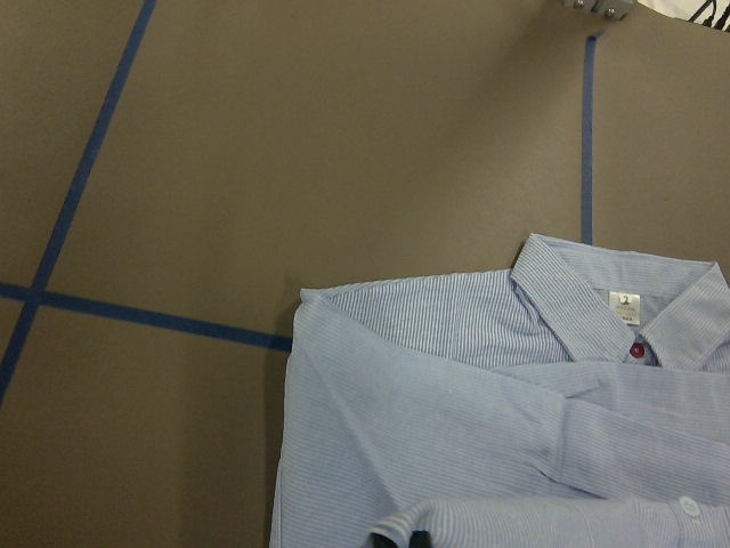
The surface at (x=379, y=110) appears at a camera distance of 44.9 centimetres.
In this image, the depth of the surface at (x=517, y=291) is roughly 40.6 centimetres.
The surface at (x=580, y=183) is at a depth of 45.4 centimetres.
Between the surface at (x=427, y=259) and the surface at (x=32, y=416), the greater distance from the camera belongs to the surface at (x=427, y=259).
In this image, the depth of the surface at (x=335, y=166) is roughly 42.5 centimetres.
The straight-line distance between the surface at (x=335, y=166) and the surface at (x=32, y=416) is 27.3 centimetres.
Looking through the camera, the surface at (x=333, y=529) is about 33.7 centimetres away.
